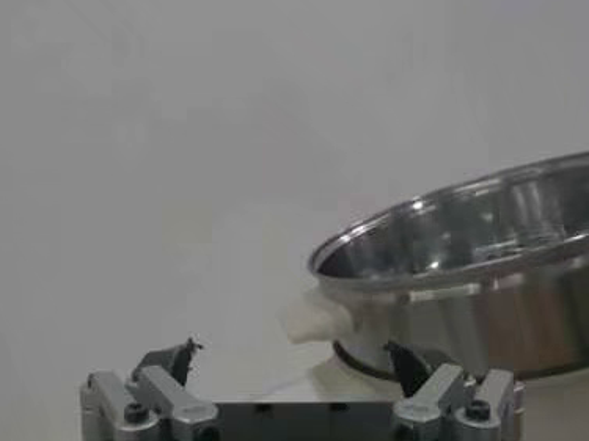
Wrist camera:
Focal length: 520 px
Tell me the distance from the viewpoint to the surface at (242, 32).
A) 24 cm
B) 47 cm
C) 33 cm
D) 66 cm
D
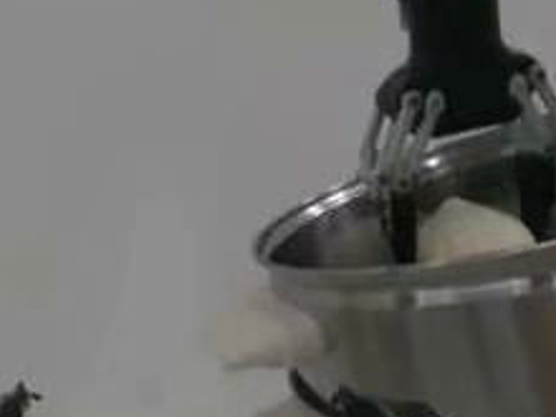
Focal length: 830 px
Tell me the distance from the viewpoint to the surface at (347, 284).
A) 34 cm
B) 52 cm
A
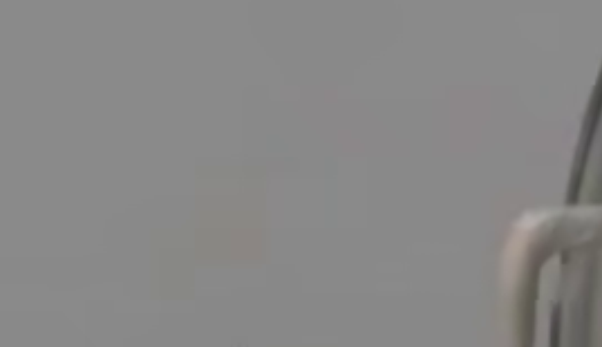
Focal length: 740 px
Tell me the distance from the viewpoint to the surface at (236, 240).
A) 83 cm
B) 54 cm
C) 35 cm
B
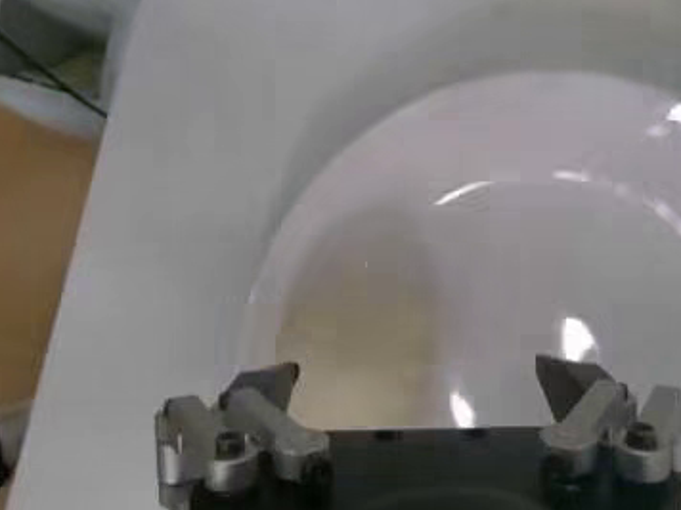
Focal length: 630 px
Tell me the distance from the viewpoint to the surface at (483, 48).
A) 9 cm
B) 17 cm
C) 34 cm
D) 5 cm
C
